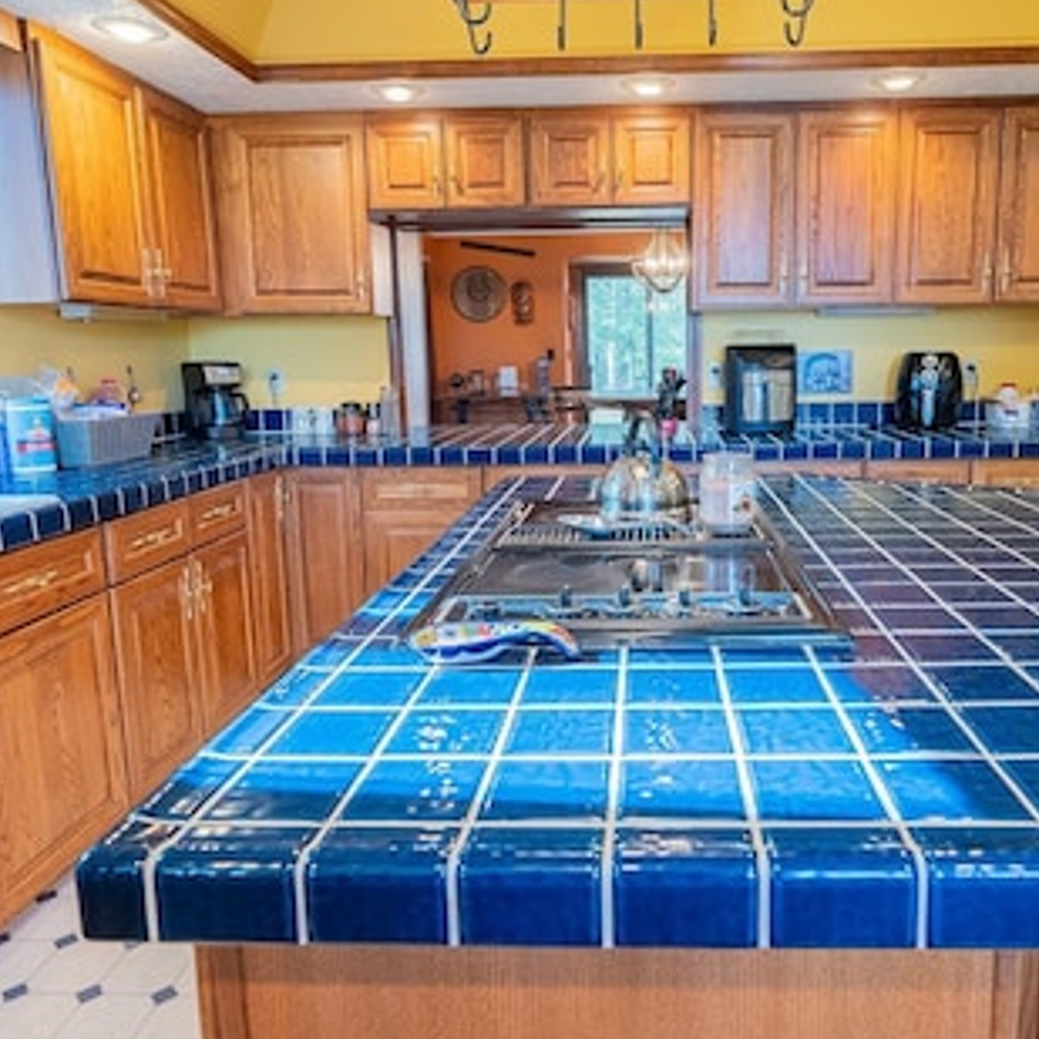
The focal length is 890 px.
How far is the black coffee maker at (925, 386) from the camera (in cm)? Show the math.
Endpoints: (929, 351), (929, 431)
Real span ≈ 32.1 cm
Span in pixels = 431 − 351 = 80 px
Distance = focal length × real span / span in pixels = 890 × 32.1 / 80 = 357.1 cm
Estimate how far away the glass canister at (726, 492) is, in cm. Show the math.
Endpoints: (726, 450), (726, 533)
Real span ≈ 15.4 cm
Span in pixels = 533 − 450 = 83 px
Distance = focal length × real span / span in pixels = 890 × 15.4 / 83 = 165.1 cm
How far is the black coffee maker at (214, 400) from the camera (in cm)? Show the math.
Endpoints: (214, 360), (214, 439)
Real span ≈ 32.2 cm
Span in pixels = 439 − 360 = 79 px
Distance = focal length × real span / span in pixels = 890 × 32.2 / 79 = 362.8 cm
